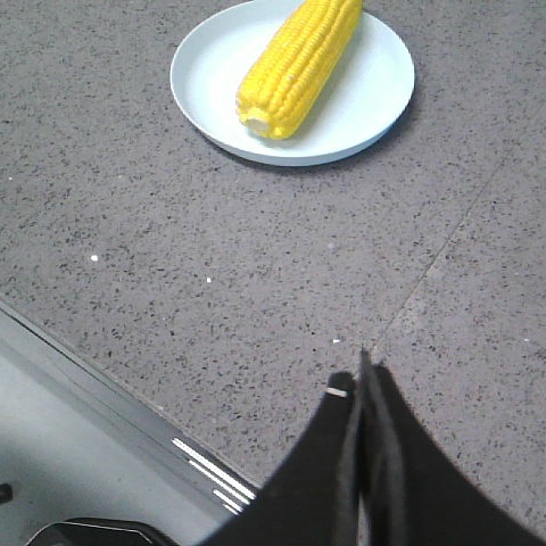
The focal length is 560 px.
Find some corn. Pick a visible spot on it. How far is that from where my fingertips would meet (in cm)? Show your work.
Where the fingertips would meet: at (366, 413), depth ≈ 11.7 cm
Corn: at (281, 88), depth ≈ 37.8 cm
Ahead = object depth - fingertip depth = 37.8 - 11.7 = 26.1 cm
Right of the fingertips ≈ -5.1 cm
Down from the fingertips ≈ -14.8 cm
Distance = √(ahead² + right² + down²) = √(26.1² + (-5.1)² + (-14.8)²) = 30.4 cm
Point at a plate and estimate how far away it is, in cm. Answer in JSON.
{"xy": [367, 91], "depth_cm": 44.6}
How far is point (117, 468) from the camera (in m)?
1.063
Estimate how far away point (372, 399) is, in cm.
9.8
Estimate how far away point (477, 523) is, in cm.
6.4
